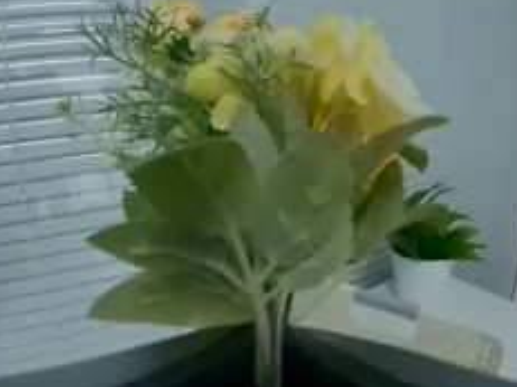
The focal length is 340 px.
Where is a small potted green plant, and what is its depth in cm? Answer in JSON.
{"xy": [437, 238], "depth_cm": 49.4}
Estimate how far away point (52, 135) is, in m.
0.335
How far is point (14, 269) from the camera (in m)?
0.324
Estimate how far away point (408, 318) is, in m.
0.307
